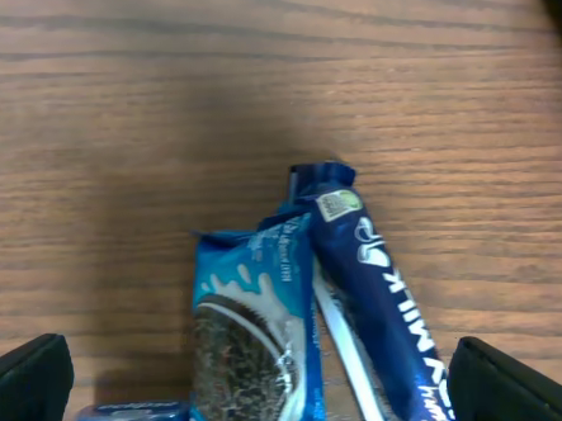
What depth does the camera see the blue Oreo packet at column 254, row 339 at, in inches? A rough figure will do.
Maybe 5 in.

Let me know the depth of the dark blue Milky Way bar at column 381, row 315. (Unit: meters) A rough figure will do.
Maybe 0.15 m.

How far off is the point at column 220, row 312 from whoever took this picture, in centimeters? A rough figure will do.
Estimated at 13 cm.

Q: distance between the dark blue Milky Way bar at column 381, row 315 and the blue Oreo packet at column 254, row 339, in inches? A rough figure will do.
I'd say 2 in.

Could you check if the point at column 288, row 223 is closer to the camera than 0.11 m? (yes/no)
No

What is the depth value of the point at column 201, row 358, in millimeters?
Around 135 mm.

